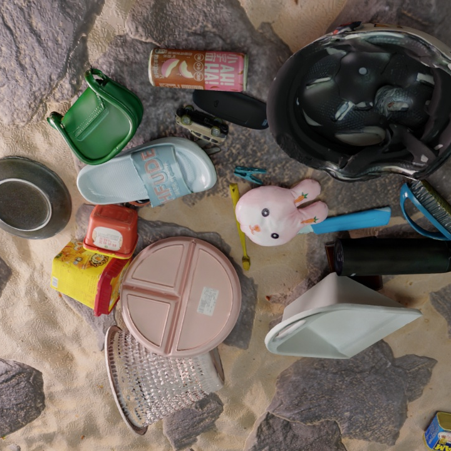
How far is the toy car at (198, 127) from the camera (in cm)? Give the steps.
Endpoints: (175, 113), (227, 137)
Actual size ≈ 9.2 cm
Apparent size = sqrt((227 - 175)^2 + (137 - 113)^2) = 57 px
Focal length ≈ 570 px
Distance from the camera = focal length * actual size / apparent size = 570 * 9.2 / 57 = 92.0 cm
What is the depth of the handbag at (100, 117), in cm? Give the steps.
Endpoints: (131, 91), (75, 155)
Actual size ≈ 13.7 cm
Apparent size = sqrt((131 - 75)^2 + (155 - 91)^2) = 85 px
Distance from the camera = focal length * actual size / apparent size = 570 * 13.7 / 85 = 91.9 cm
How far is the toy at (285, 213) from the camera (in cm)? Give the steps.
Endpoints: (235, 219), (321, 190)
Actual size ≈ 15.9 cm
Apparent size = sqrt((321 - 235)^2 + (219 - 190)^2) = 91 px
Distance from the camera = focal length * actual size / apparent size = 570 * 15.9 / 91 = 99.6 cm
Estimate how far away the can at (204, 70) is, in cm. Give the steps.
Endpoints: (148, 66), (247, 72)
Actual size ≈ 15.0 cm
Apparent size = sqrt((247 - 148)^2 + (72 - 66)^2) = 99 px
Distance from the camera = focal length * actual size / apparent size = 570 * 15.0 / 99 = 86.4 cm
